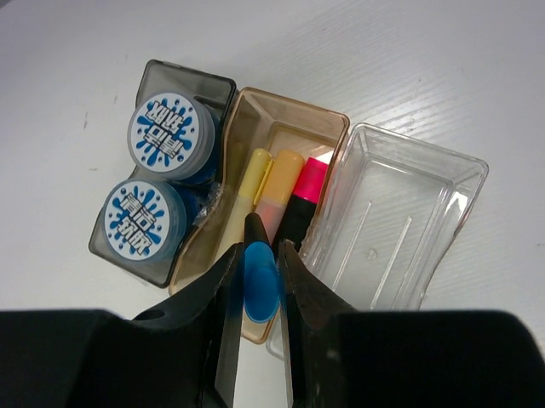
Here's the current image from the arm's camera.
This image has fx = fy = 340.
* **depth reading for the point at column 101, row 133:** 0.345 meters
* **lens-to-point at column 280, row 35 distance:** 0.294 meters
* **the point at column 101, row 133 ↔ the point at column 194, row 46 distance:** 0.131 meters
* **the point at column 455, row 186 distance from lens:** 0.246 meters
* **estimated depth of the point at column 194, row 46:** 0.319 meters
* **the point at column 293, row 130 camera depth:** 0.284 meters
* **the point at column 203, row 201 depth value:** 0.266 meters
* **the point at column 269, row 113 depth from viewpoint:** 0.270 meters
